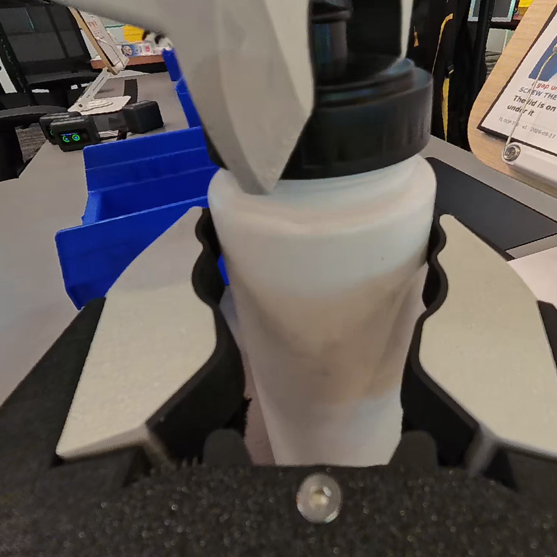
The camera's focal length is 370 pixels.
What's the distance between the white plastic bottle at <322, 303> and the black mat at <488, 208>? Answer: about 0.411 m
How far do you reckon the spot at <317, 404> is from the black ribbed lid at <365, 128>? Answer: about 0.094 m
How far off is the black mat at <488, 208> from whoever took this picture? Answer: about 0.417 m
i need the depth for the white plastic bottle at <322, 303> Answer: about 0.103 m
When you look at this picture and think about how far things are from the camera, which would you say is nearer, the spot at <293, 342> or the black ribbed lid at <365, 128>? Answer: the black ribbed lid at <365, 128>
What's the front-to-back distance from the spot at <472, 307> to the spot at <317, 404>, relative to the camera? Answer: about 0.050 m
Tell me how far it is between the spot at <472, 307> and the spot at <172, 279>. Answer: about 0.073 m
